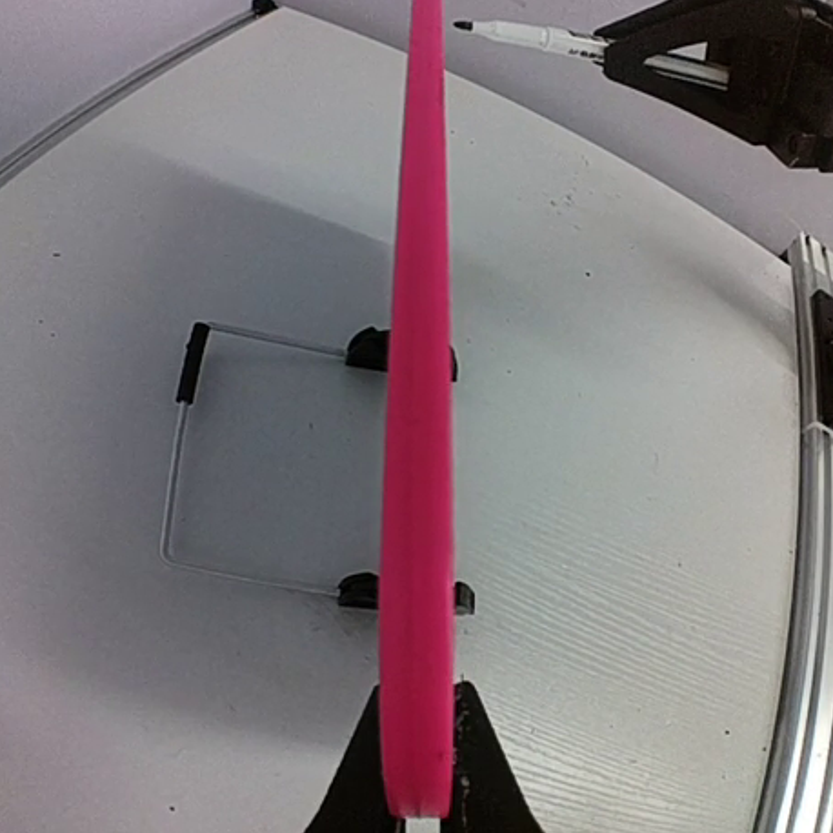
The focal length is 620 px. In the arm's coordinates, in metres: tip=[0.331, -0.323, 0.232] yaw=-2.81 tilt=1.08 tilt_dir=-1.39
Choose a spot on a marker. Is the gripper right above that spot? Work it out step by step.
Marker: pixel (551, 40)
Spot straight below the gripper: (310, 745)
Gap right in the picture ≈ 0.040 m
Gap up in the picture ≈ 0.216 m
Picture right, in the arm's axes = (cos(yaw), sin(yaw)) = (cos(-2.81), sin(-2.81)) = (-0.946, -0.326)
Picture up, in the arm's axes = (-sin(yaw), cos(yaw)) = (0.326, -0.946)
Move = gap right · picture right + gap up · picture up = 0.040 · (-0.946, -0.326) + 0.216 · (0.326, -0.946) = (0.033, -0.217) m
Goal = tip + move = (0.331, -0.323) + (0.033, -0.217) = (0.364, -0.540) m
Length of the move = √(0.033² + (-0.217)²) = 0.219 m
Lined up (within 0.02 m)? 0.219 ≥ 0.02, so no
